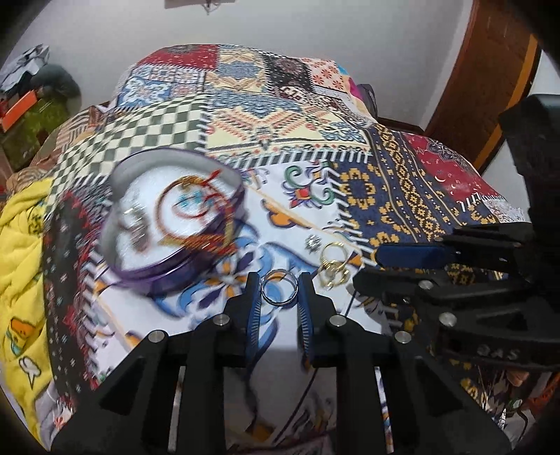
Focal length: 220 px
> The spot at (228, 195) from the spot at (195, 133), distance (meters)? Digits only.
0.113
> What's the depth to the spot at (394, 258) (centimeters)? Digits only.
13.1
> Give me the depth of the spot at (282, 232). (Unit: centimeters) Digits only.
15.3
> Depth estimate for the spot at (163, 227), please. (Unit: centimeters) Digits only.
11.2
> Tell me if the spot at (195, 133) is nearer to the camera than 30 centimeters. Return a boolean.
True
